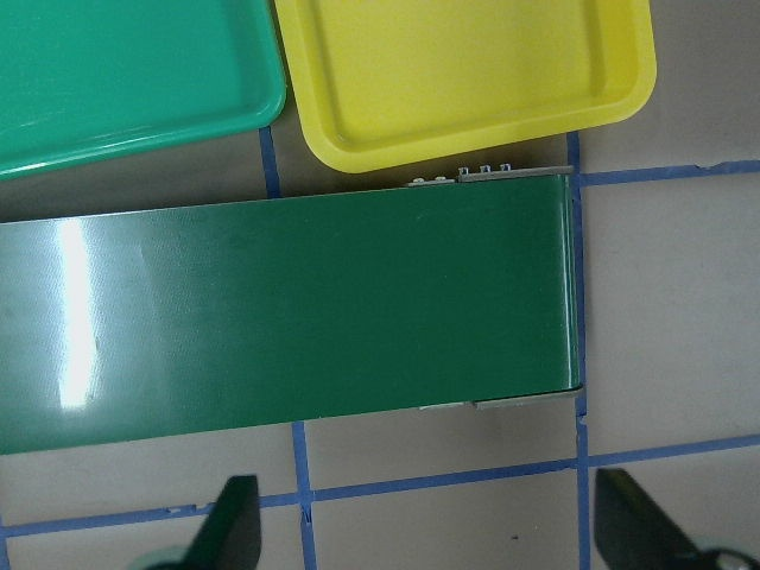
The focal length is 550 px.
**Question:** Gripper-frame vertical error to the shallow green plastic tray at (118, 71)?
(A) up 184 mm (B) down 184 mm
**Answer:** (A)

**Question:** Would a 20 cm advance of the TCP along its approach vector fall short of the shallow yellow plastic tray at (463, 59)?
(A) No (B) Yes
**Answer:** (B)

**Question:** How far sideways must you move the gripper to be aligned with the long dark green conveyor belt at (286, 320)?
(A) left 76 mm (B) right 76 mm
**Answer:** (A)

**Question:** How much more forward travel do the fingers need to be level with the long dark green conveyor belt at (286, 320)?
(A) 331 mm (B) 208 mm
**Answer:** (B)

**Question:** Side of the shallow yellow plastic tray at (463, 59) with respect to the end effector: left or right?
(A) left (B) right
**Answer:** (B)

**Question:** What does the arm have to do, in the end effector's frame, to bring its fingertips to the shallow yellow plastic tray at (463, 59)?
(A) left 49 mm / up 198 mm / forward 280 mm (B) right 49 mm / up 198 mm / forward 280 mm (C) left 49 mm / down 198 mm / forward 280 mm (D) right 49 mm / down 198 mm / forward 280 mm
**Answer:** (B)

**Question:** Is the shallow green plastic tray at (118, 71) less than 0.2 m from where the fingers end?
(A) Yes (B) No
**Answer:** (B)

